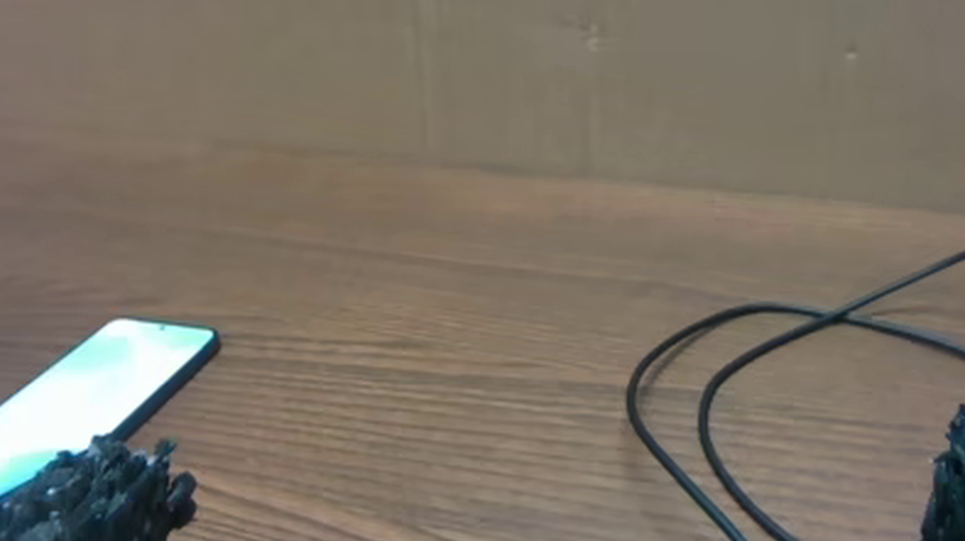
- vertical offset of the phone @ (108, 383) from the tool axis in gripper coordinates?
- 19.0 centimetres down.
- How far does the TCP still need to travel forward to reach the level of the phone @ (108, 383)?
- 26.1 centimetres.
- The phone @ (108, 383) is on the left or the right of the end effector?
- Left.
